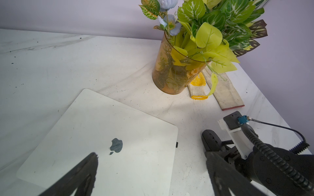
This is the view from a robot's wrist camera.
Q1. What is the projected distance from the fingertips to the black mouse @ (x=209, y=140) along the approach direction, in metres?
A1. 0.184 metres

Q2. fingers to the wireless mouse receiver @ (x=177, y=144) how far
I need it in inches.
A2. 9.8 inches

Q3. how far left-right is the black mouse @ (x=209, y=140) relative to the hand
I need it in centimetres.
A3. right: 17.0 centimetres

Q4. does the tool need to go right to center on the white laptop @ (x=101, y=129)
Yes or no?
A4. no

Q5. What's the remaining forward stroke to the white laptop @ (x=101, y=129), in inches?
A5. 6.2 inches

